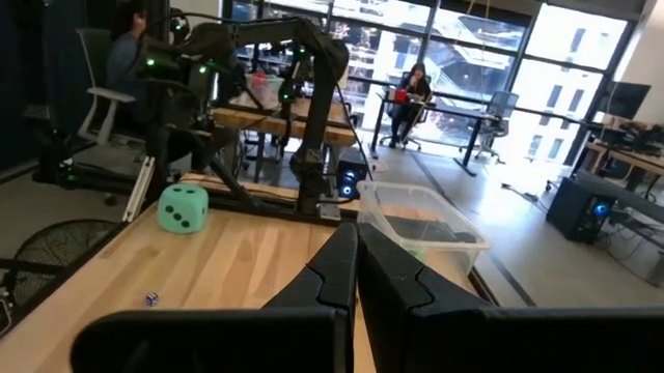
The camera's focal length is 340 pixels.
<question>What's the range from the camera to pixel (498, 275)? Tell me briefly.</question>
<answer>Pixel (498, 275) is at a depth of 2.28 m.</answer>
<question>What's the camera's distance to pixel (413, 102)? Tell me briefly.</question>
<answer>Seen from the camera, pixel (413, 102) lies at a depth of 4.39 m.</answer>
<question>I'd like to know which is nearer the camera: pixel (576, 191) or pixel (557, 96). Tell me briefly.</question>
<answer>Comparing how far pixel (576, 191) and pixel (557, 96) are from the camera, the nearer is pixel (576, 191).</answer>
